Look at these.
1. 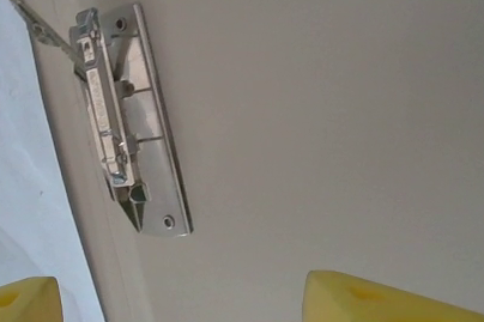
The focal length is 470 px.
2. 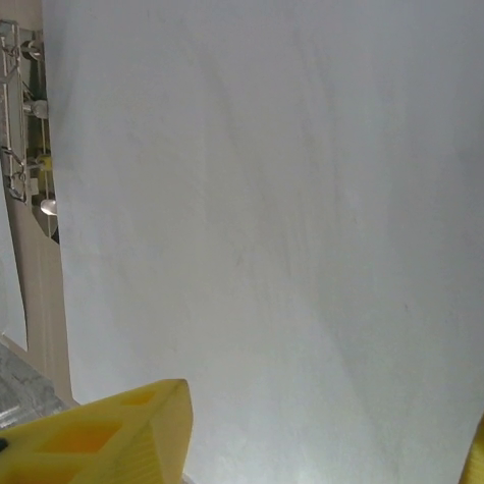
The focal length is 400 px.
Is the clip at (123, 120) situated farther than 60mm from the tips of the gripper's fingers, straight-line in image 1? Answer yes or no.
yes
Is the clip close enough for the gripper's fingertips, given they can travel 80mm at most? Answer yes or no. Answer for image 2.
no
